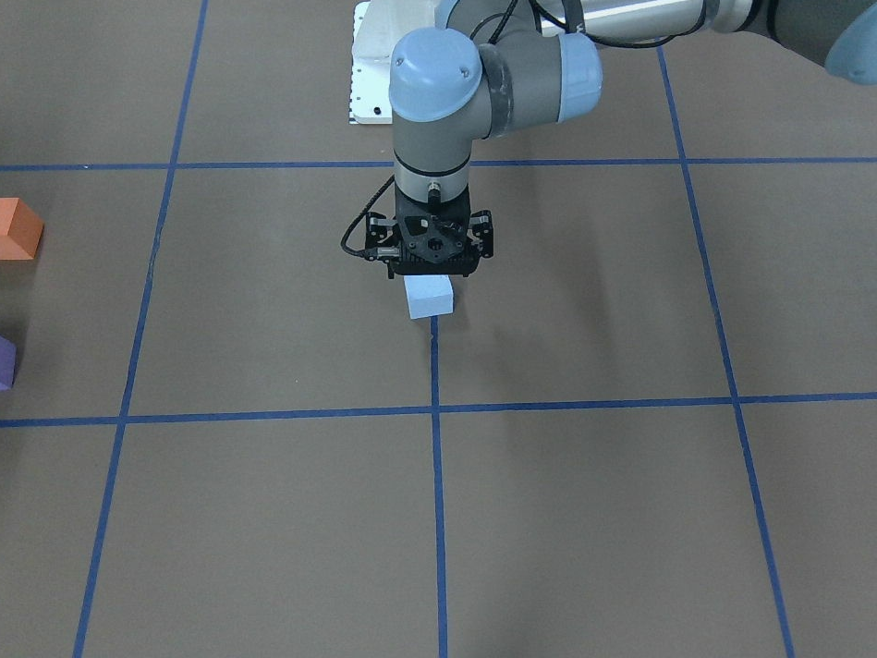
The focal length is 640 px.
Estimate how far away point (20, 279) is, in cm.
88.1
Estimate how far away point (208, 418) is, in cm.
81.6
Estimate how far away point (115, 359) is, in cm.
84.2
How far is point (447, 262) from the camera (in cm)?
61.9
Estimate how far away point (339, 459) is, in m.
0.80
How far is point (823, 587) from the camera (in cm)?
76.2
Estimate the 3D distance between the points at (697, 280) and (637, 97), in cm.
35.0
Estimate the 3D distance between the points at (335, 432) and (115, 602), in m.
0.30
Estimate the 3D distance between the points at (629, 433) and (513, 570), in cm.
22.9
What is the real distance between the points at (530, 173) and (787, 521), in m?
0.60
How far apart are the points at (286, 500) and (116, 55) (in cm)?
80.6
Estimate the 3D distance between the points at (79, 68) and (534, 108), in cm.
88.0
